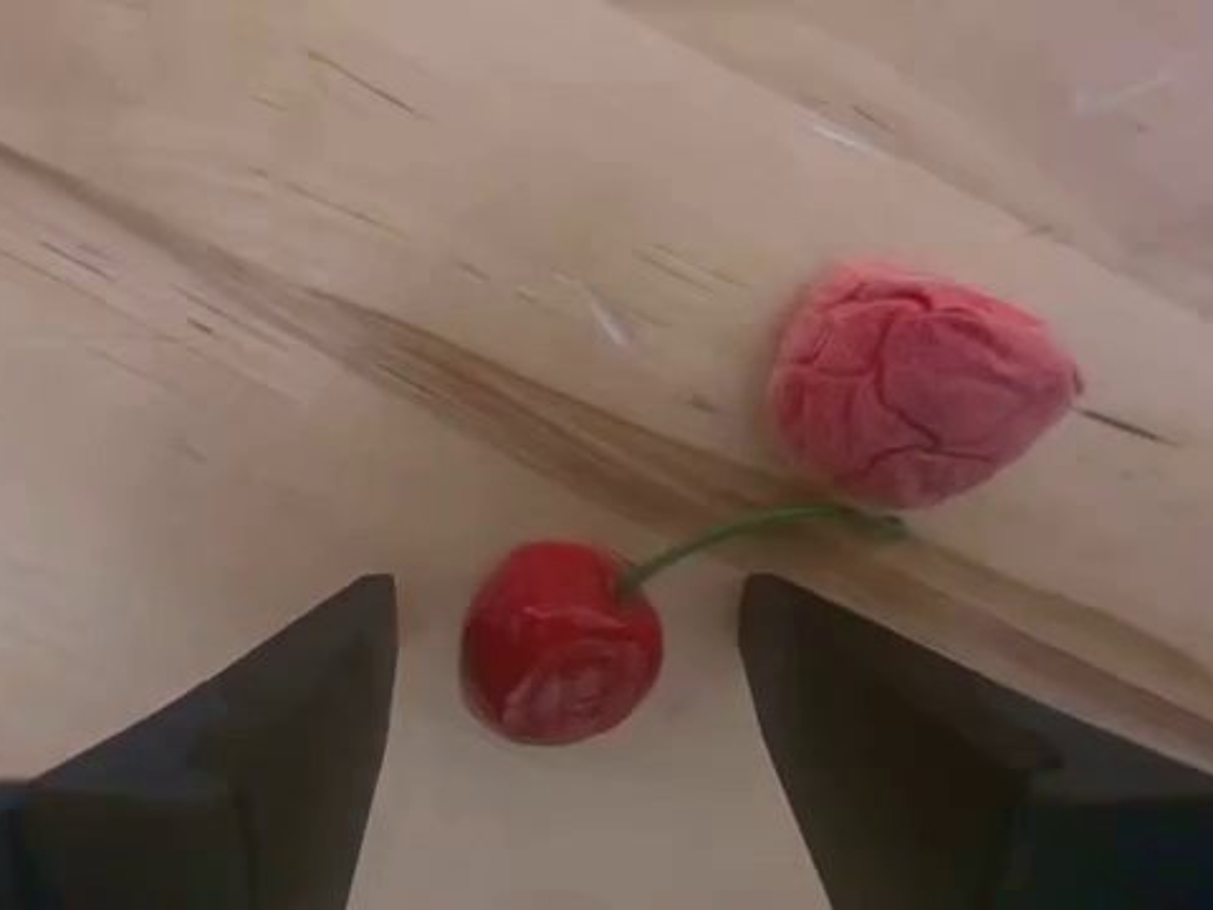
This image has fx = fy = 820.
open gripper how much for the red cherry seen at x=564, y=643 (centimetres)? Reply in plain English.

I'd estimate 2.6 centimetres.

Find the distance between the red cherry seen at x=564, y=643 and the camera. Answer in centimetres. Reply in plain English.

About 10.0 centimetres.

